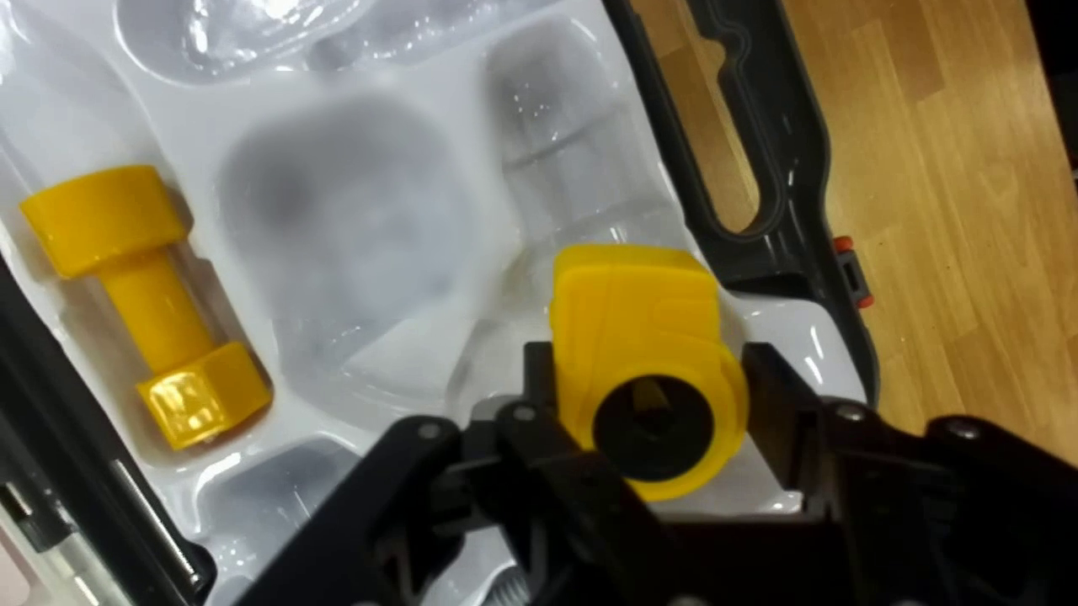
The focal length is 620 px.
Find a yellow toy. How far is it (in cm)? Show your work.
Location: (642, 343)
Edges: (638, 245), (662, 500)
Apparent size = √((662 − 638)² + (500 − 245)²) = 256 px
Real size ≈ 6.7 cm
Depth = focal length × real size / apparent size = 620 × 6.7 / 256 = 16.2 cm
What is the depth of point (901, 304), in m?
0.377
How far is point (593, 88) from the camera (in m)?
0.174
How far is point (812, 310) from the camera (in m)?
0.184
